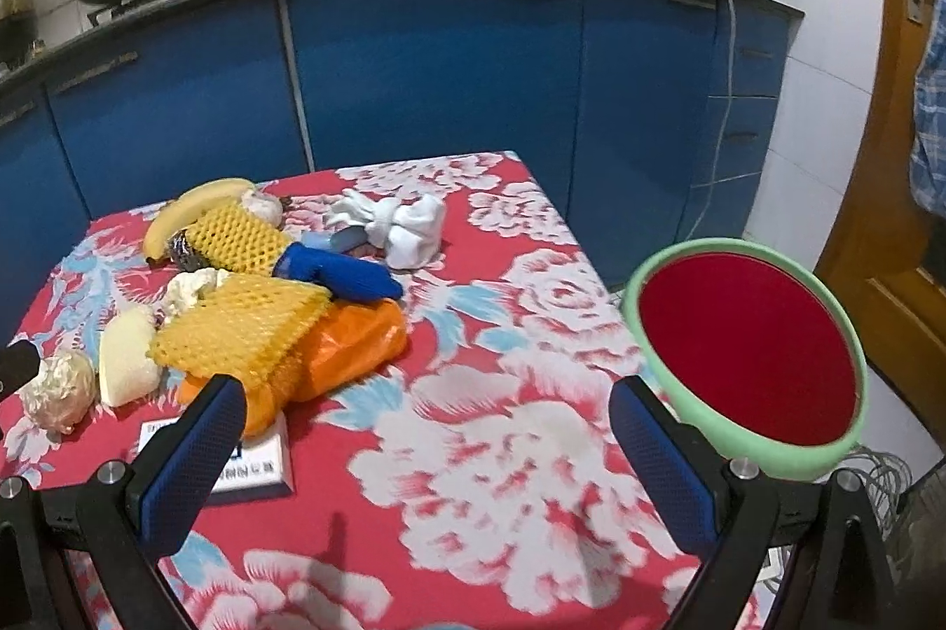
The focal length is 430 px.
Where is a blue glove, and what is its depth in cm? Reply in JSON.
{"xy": [344, 274], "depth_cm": 26.0}
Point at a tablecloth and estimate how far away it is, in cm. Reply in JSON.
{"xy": [504, 420], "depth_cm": 21.8}
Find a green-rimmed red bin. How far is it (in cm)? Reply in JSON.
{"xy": [750, 351], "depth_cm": 36.3}
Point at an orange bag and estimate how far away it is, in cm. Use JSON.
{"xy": [350, 351], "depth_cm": 23.5}
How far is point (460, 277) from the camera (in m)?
0.317
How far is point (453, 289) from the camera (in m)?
0.306
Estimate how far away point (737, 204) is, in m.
1.043
